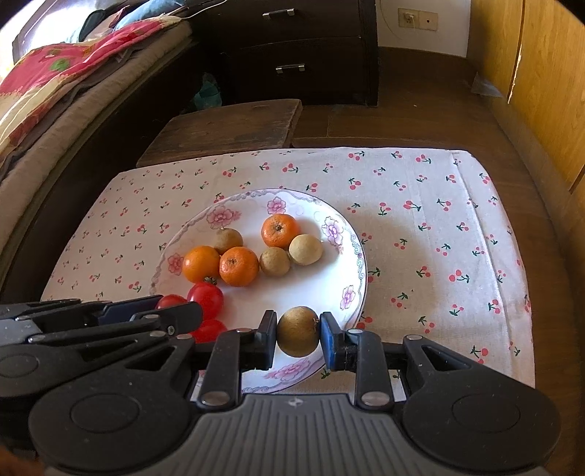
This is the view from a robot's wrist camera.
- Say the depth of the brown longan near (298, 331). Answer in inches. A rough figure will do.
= 5
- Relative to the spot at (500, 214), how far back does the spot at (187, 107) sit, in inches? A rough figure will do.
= 18
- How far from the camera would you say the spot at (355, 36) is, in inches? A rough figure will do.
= 24
